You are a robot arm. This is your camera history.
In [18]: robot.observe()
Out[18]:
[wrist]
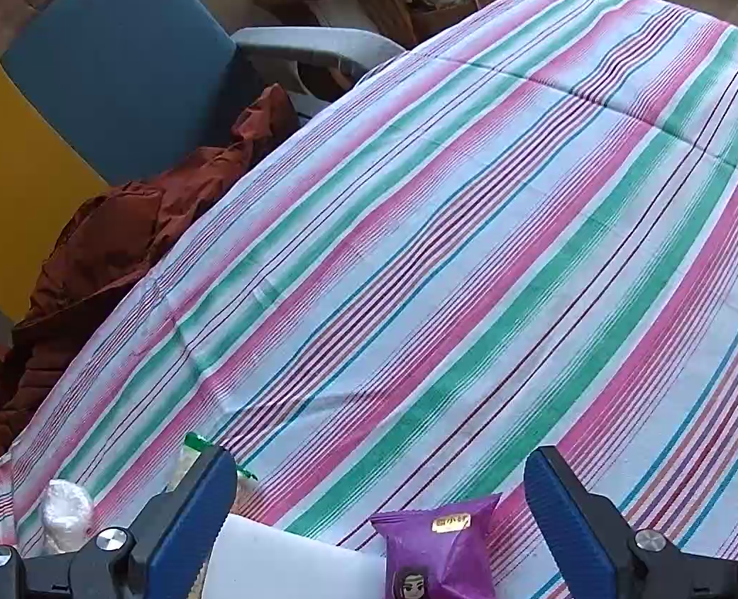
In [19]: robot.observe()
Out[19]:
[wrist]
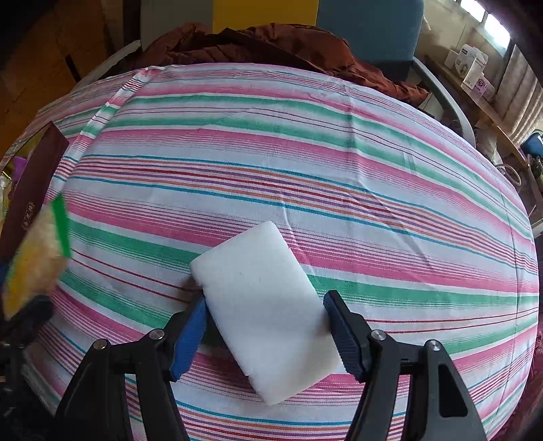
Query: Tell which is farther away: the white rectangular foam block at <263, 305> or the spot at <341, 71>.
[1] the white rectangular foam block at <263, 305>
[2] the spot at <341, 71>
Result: 2
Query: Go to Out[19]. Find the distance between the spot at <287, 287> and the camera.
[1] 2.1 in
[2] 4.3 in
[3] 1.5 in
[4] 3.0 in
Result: 2
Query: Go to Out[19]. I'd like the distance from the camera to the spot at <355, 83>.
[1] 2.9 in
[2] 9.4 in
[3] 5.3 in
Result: 2
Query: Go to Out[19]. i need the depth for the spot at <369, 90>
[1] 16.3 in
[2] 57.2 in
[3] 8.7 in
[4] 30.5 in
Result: 3
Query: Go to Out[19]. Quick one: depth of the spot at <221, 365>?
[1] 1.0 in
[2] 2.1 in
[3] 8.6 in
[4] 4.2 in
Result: 4
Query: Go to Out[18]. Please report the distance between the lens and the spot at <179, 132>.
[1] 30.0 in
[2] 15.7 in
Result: 1
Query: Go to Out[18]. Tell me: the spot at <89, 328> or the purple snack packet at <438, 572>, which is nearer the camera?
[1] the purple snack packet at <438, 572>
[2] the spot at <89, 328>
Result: 1
